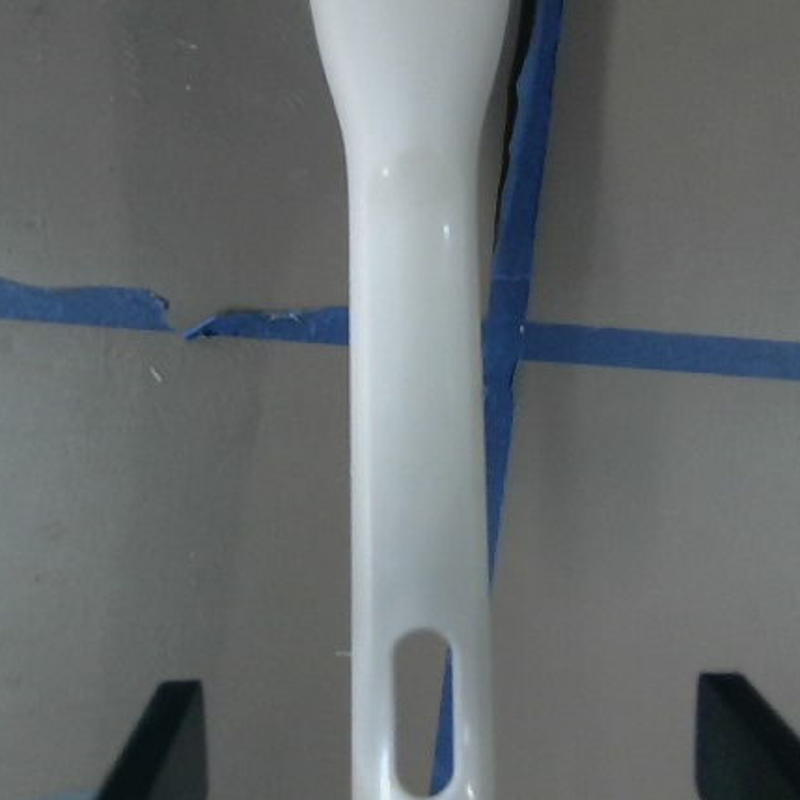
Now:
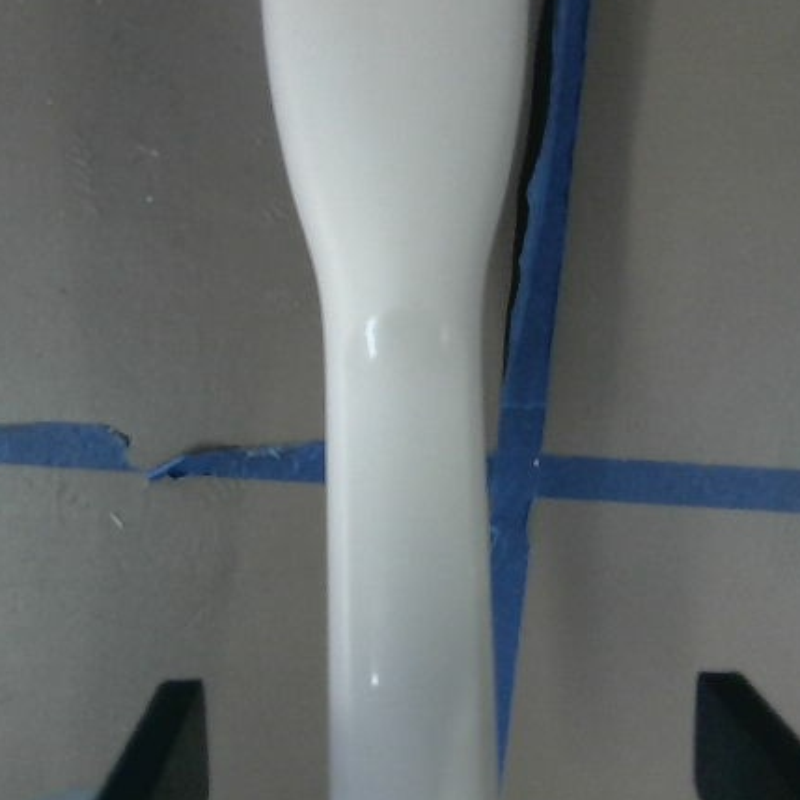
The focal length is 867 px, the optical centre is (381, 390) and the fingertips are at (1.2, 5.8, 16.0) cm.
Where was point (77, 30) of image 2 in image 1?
out of view
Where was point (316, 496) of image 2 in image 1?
[330, 355]
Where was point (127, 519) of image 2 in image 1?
[166, 374]
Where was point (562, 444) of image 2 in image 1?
[544, 313]
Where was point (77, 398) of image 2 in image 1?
[122, 265]
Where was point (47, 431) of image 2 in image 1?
[96, 295]
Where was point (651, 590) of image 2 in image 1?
[621, 445]
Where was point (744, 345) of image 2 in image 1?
[702, 225]
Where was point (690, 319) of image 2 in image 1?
[656, 201]
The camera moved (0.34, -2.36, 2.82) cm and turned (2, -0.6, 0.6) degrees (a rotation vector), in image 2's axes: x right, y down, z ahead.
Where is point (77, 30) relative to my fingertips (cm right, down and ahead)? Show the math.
In image 1: out of view, so can't triangulate
Depth by eye ≈ 16.6 cm
Right of the camera = (x − centre x) × depth / focal length = (77 − 381) × 16.6 / 867 = -5.8 cm
Down from the camera = (y − centre y) × depth / focal length = (30 − 390) × 16.6 / 867 = -6.9 cm
From the fingertips = (right, down, depth) − fingertips = (-5.8, -6.9, 16.6) − (1.2, 5.8, 16.0) = (-7.0, -12.7, 0.6) cm
Between the fingers? no
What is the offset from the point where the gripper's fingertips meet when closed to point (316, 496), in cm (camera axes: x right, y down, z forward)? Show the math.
In image 1: (330, 355)
Lens distortion: small
With the camera's turn undone = (330, 355) rotated by (-2, 0.6, -0.6) degrees = (339, 386)
Shift in y = 386 − 496 = -110 px
Pixels from centre = 386 − 390 = -4 px
Depth = (focal length × move down − pixels from centre × move ahead) / shift = (867 × (-2.36) − (-4) × 2.82) / (-110) = (-2046.12 − (-11.28)) / (-110) = -2034.84 / (-110) = 18.5 cm
Right of the camera = (x − centre x) × depth / focal length = (316 − 381) × 18.5 / 867 = -1.4 cm
Down from the camera = (y − centre y) × depth / focal length = (496 − 390) × 18.5 / 867 = 2.3 cm
From the fingertips = (right, down, depth) − fingertips = (-1.4, 2.3, 18.5) − (1.2, 5.8, 16.0) = (-2.6, -3.5, 2.5) cm
Between the fingers? no
